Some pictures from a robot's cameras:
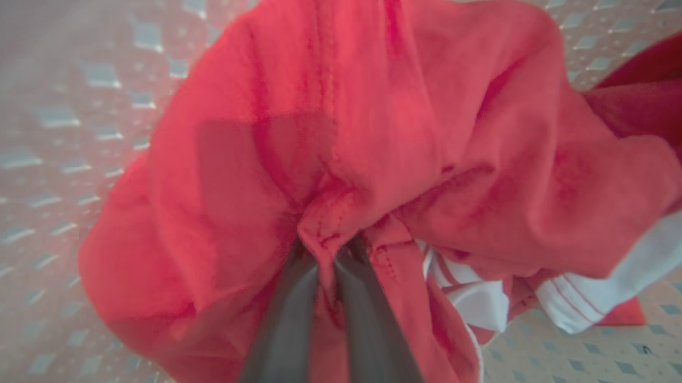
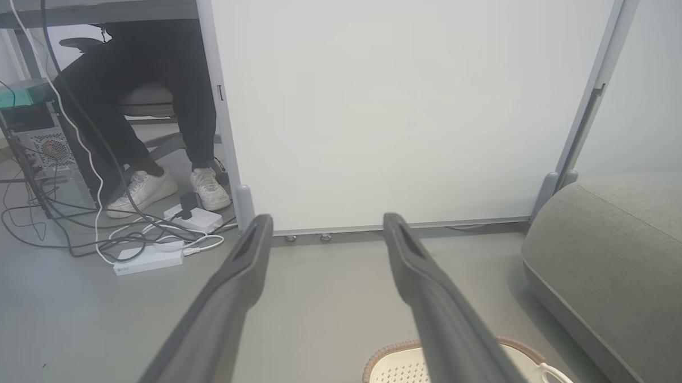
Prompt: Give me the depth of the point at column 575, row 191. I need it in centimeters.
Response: 59.2

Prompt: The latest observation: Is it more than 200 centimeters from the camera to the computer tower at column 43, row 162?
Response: no

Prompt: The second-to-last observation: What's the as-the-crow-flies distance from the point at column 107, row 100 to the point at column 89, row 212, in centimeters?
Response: 5.7

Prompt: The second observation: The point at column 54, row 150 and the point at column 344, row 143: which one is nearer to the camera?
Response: point at column 344, row 143

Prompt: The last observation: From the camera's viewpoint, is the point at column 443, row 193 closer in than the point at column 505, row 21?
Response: no

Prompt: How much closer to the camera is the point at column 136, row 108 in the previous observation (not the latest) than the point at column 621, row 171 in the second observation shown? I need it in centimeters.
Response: 82.2

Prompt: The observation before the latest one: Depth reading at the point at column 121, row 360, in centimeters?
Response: 12.9

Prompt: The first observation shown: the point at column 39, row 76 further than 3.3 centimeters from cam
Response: yes

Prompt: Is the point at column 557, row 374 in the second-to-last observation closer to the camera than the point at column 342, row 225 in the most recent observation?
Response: yes

